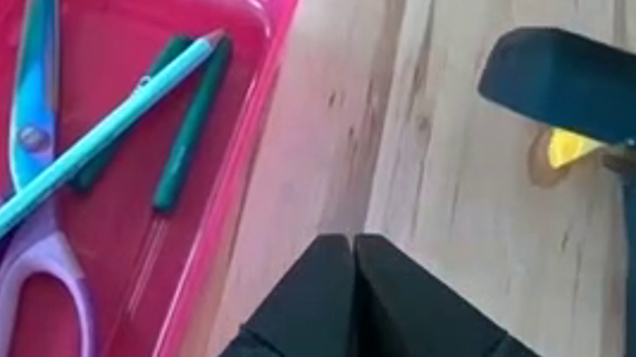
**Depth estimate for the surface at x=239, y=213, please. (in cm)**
29 centimetres from the camera.

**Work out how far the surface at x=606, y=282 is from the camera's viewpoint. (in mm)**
Roughly 293 millimetres.

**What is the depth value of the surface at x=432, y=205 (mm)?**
I'd say 298 millimetres.

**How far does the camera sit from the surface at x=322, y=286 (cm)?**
Approximately 9 centimetres.

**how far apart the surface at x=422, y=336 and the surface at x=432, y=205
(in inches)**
I get 9 inches.

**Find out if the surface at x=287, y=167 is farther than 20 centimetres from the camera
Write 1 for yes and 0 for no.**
1

